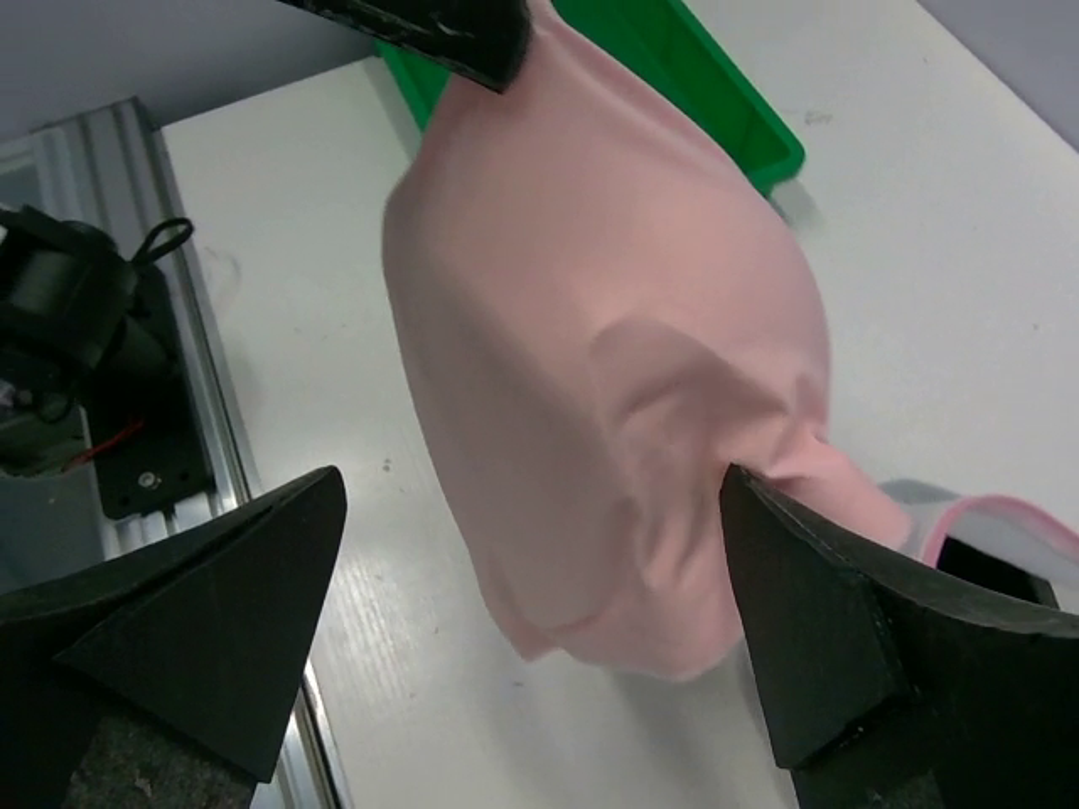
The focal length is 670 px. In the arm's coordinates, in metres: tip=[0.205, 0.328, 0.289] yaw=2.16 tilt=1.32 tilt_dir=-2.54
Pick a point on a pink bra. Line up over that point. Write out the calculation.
Pink bra: at (612, 329)
Spot straight below the gripper: (566, 629)
Offset right in the image ≈ 0.018 m
Offset up in the image ≈ 0.024 m
Image right, in the arm's axes = (cos(yaw), sin(yaw)) = (cos(2.16), sin(2.16)) = (-0.556, 0.831)
Image up, in the arm's axes = (-sin(yaw), cos(yaw)) = (-0.831, -0.556)
Move = offset right × image right + offset up × image up = 0.018 × (-0.556, 0.831) + 0.024 × (-0.831, -0.556) = (-0.030, 0.002) m
Target = tip + move = (0.205, 0.328) + (-0.030, 0.002) = (0.175, 0.330) m
Length of the move = √((-0.030)² + 0.002²) = 0.030 m
Already lined up (within 0.02 m)? 0.030 ≥ 0.02, so no
